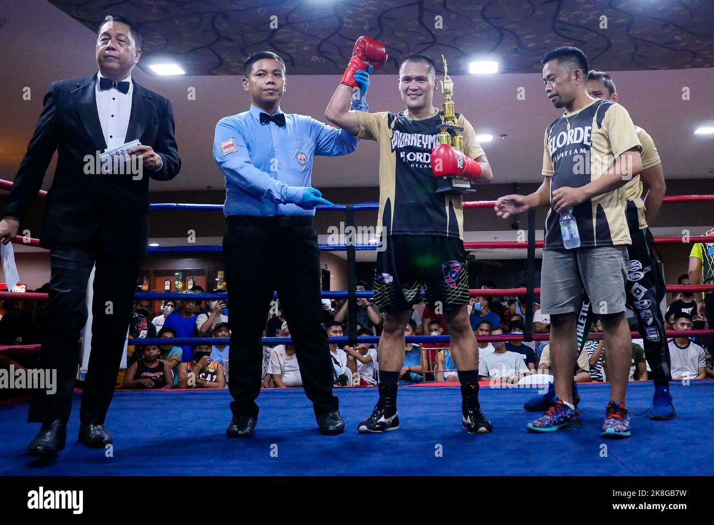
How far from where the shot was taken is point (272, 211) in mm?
1852

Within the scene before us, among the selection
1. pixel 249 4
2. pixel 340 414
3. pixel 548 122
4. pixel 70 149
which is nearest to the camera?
pixel 70 149

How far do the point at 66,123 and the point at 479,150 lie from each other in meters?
1.29

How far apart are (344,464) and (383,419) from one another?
0.42 meters

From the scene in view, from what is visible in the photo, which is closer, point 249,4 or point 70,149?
point 70,149

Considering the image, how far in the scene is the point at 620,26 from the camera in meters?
3.83

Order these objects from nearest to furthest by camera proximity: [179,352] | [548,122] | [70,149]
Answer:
[70,149], [179,352], [548,122]

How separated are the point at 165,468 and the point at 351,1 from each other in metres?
3.07

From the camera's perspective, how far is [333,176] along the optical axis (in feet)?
26.1

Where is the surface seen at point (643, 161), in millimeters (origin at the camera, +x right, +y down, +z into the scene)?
(1061, -373, 2078)

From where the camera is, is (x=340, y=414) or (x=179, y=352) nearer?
(x=340, y=414)

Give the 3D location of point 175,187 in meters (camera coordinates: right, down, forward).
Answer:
(-2.79, -1.15, 8.62)

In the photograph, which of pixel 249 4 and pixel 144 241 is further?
pixel 249 4

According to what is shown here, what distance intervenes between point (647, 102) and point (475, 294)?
12.9ft

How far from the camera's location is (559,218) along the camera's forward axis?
1853 millimetres

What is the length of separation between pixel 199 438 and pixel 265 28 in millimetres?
3013

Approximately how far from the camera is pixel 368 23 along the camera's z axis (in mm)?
3795

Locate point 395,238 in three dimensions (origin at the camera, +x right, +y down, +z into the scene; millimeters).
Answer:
(124, -78, 1792)

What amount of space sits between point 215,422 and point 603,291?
4.52 feet

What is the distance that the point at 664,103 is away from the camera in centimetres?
546

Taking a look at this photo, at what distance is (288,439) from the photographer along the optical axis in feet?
5.52

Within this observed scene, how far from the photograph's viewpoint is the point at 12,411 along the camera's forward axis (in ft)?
7.34

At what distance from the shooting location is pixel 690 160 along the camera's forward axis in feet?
24.5
